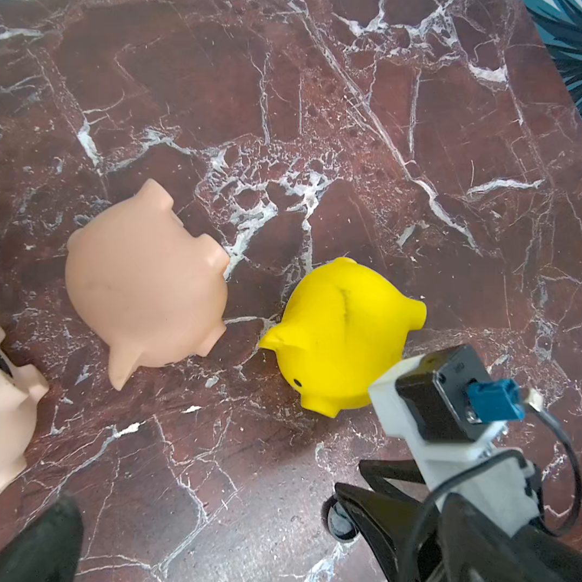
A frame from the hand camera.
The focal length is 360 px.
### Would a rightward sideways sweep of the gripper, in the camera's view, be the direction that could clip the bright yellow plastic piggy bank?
yes

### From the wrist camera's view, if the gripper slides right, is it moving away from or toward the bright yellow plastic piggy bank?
toward

